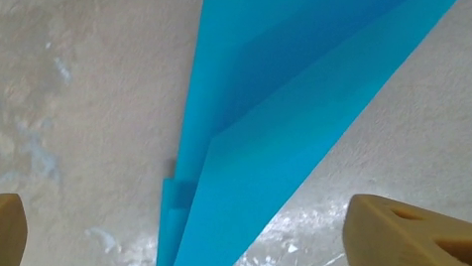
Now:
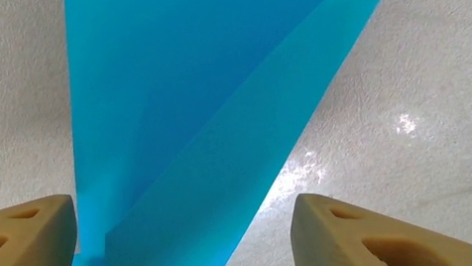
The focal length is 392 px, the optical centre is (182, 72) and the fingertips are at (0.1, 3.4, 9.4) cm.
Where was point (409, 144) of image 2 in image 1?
[447, 151]
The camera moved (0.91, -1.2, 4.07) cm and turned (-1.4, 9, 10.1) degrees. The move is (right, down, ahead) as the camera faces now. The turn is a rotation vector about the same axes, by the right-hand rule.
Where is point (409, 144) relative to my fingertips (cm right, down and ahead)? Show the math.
In image 1: (447, 151)
Lens distortion: small
Corrected for the turn = (447, 151) rotated by (1.4, -9, -10.1) degrees = (373, 96)
Shift in y = 96 - 144 = -48 px
Pixels from centre = 96 - 72 = 24 px
Depth = (focal length · move down - pixels from centre · move ahead) / shift = (392 · (-1.2) - 24 · 4.07) / (-48) = (-470.4 - 97.68) / (-48) = -568.08 / (-48) = 11.8 cm
Right of the camera = (x - centre x) · depth / focal length = (409 - 182) · 11.8 / 392 = 6.8 cm
Down from the camera = (y - centre y) · depth / focal length = (144 - 72) · 11.8 / 392 = 2.2 cm
From the fingertips = (right, down, depth) - fingertips = (6.8, 2.2, 11.8) - (0.1, 3.4, 9.4) = (6.7, -1.2, 2.4) cm
If I closed now, would that point be between the fingertips? no
